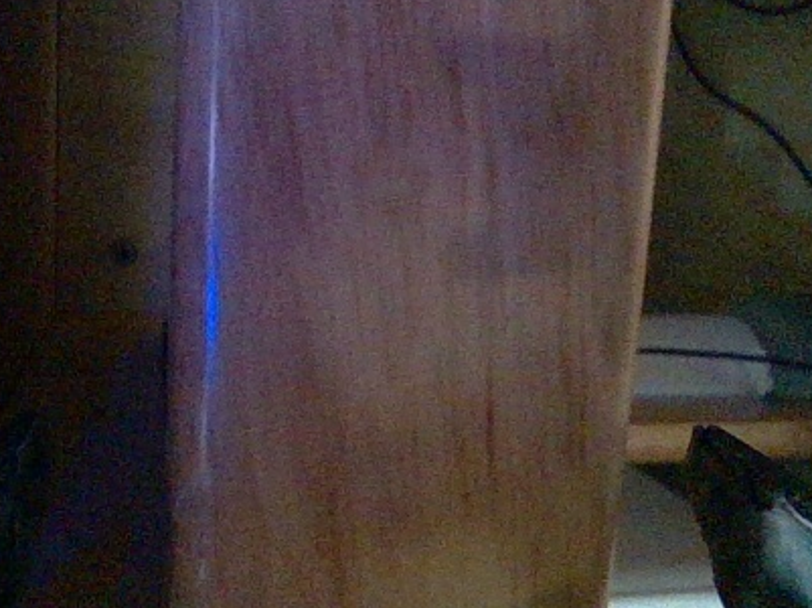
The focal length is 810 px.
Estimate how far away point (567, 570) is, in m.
0.086
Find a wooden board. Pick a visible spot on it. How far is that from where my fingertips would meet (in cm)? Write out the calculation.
Where the fingertips would meet: at (360, 449), depth ≈ 10.2 cm
Wooden board: at (432, 246), depth ≈ 8.1 cm
Forward = object depth - fingertip depth = 8.1 - 10.2 = -2.1 cm
Right of the fingertips ≈ 0.5 cm
Down from the fingertips ≈ -2.5 cm
Straight-line distance = sqrt(forward^2 + right^2 + down^2) = sqrt((-2.1)^2 + 0.5^2 + (-2.5)^2) = 3.3 cm
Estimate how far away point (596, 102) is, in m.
0.081
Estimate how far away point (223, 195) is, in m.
0.077
